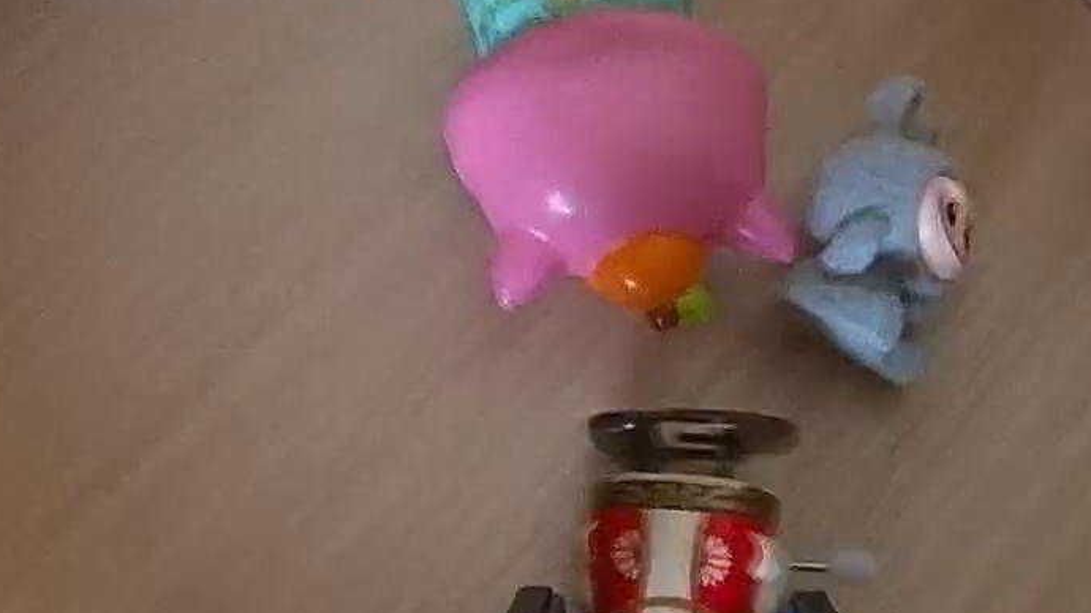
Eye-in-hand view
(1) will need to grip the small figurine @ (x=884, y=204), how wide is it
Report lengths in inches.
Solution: The small figurine @ (x=884, y=204): about 1.0 in.
